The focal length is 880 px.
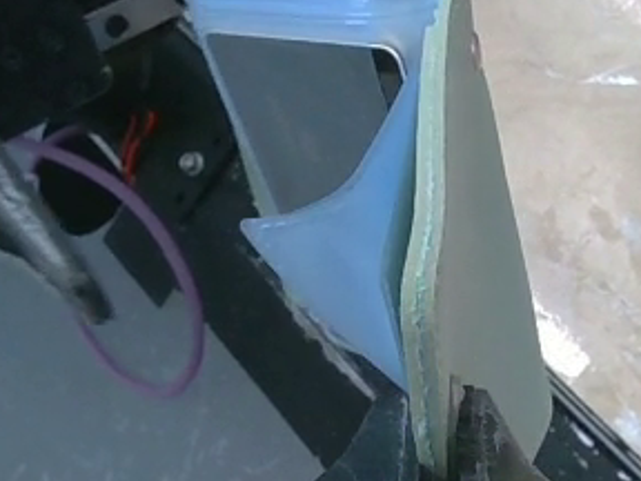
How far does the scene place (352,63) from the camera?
0.16 meters

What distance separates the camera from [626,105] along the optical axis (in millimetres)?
379

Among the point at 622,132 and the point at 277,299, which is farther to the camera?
the point at 277,299

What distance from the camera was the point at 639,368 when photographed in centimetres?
36.3

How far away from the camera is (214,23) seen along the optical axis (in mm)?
172

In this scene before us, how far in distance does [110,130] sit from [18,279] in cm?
12.7

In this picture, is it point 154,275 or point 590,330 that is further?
point 154,275

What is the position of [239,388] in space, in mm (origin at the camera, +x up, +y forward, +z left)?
(-81, 485, 43)

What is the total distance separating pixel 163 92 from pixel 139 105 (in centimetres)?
1.9

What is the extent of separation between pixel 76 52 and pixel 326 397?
26.3cm

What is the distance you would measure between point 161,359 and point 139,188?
0.336 feet

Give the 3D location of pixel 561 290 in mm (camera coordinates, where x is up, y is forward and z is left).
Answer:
(-23, 388, -110)

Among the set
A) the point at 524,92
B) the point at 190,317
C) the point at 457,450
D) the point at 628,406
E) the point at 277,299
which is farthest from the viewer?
the point at 190,317

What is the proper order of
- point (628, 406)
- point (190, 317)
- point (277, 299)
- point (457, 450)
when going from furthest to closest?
point (190, 317) → point (277, 299) → point (628, 406) → point (457, 450)

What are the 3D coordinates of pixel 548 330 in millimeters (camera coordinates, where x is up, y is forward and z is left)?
(-41, 391, -104)

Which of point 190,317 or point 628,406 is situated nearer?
point 628,406

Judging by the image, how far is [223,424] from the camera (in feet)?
1.60

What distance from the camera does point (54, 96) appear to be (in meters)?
0.23

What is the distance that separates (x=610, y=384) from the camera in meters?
0.37

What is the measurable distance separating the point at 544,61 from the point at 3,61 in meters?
0.26

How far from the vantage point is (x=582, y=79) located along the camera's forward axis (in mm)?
393

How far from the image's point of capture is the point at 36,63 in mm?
225

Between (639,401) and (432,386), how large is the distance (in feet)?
0.93
